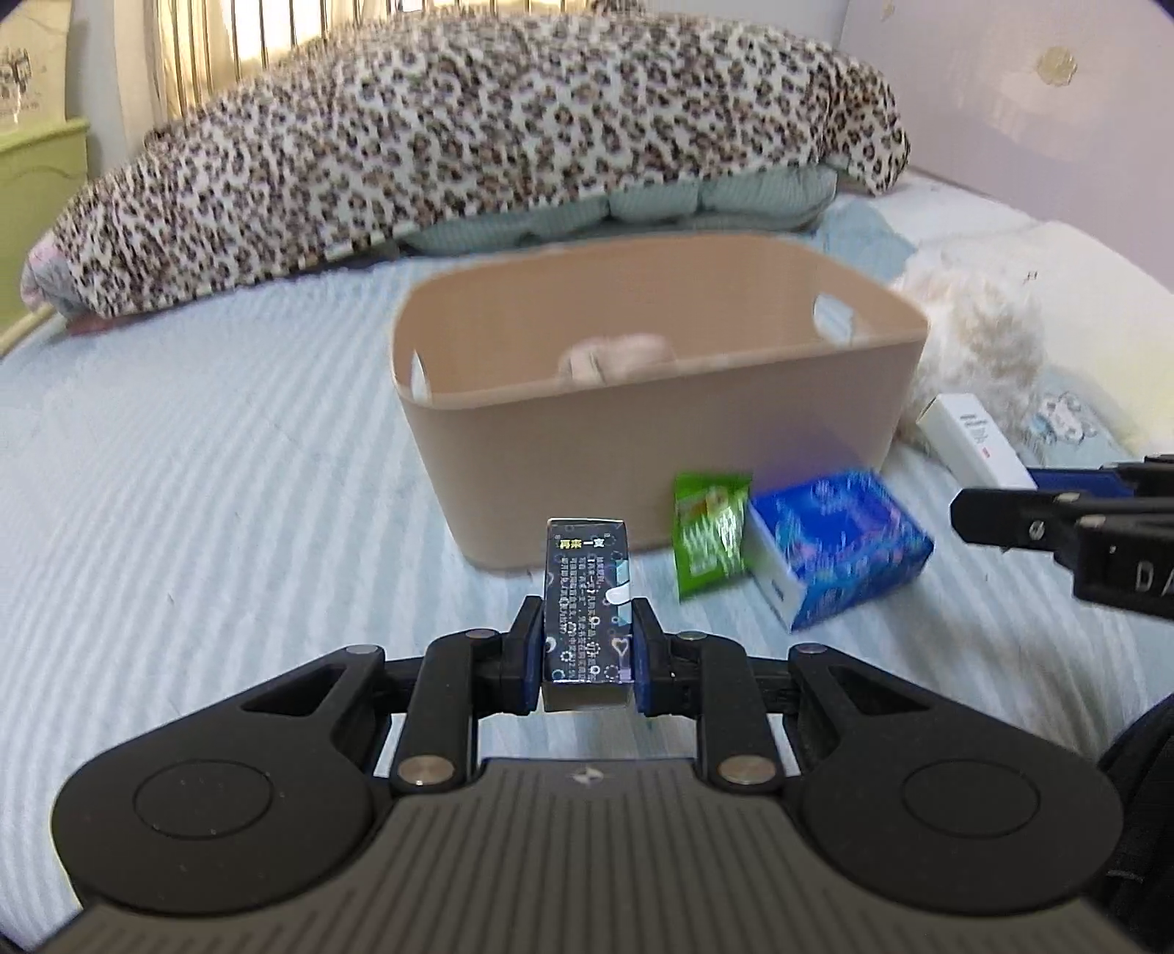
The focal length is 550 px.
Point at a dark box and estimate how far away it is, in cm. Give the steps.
Position in the image: (587, 601)
Edge pixels: (544, 614), (632, 614)
Size in pixels = 632 - 544 = 88 px
Physical size: about 2.2 cm
Depth = focal length * physical size / size in pixels = 550 * 2.2 / 88 = 13.8 cm
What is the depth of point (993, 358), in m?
0.30
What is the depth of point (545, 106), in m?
0.60
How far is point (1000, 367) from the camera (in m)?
0.29
